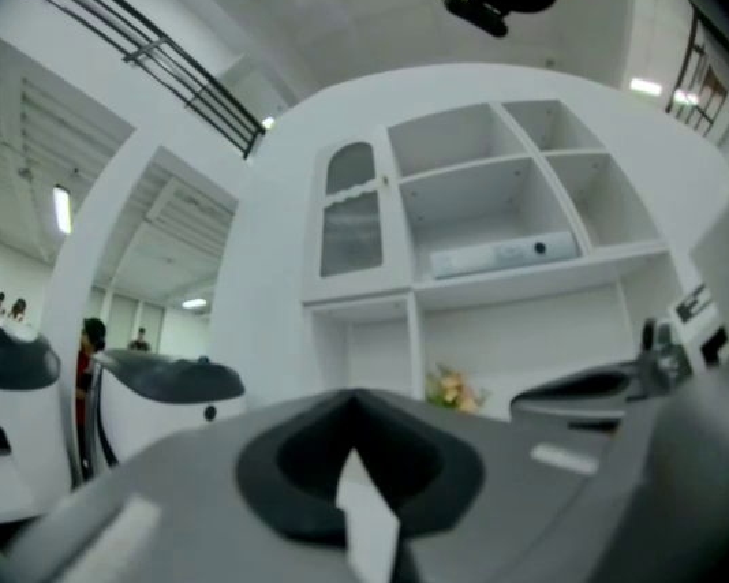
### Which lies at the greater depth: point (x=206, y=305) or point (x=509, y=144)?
point (x=206, y=305)

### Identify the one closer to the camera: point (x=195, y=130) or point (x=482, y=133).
point (x=482, y=133)

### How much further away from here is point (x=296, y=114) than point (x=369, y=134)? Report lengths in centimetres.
104.1 centimetres

